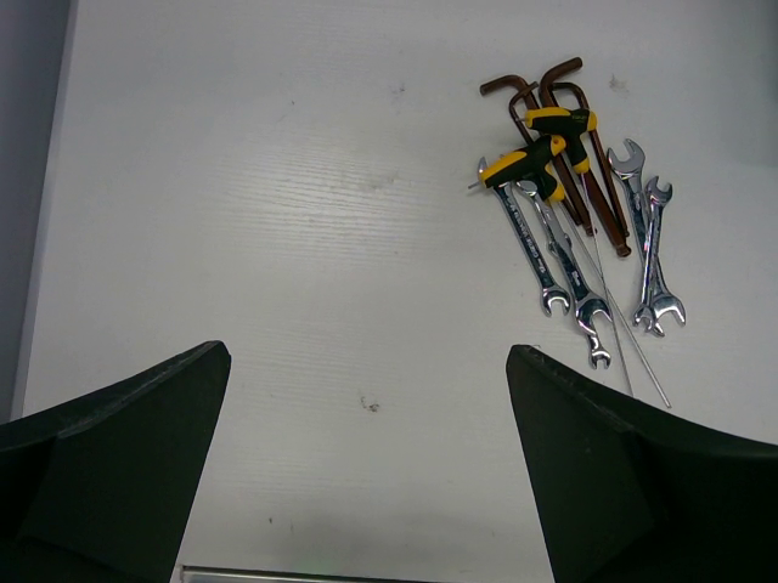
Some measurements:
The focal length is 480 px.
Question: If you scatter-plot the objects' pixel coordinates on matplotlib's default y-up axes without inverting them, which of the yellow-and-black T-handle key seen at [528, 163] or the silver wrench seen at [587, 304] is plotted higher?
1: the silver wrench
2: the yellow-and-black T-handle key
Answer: 1

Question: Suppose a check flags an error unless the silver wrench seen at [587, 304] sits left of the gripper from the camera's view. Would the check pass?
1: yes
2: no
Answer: 2

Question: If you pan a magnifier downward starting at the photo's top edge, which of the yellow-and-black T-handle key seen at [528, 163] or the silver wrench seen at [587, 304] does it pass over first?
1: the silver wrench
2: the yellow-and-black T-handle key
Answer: 2

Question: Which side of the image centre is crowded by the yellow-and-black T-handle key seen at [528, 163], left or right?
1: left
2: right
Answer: 2

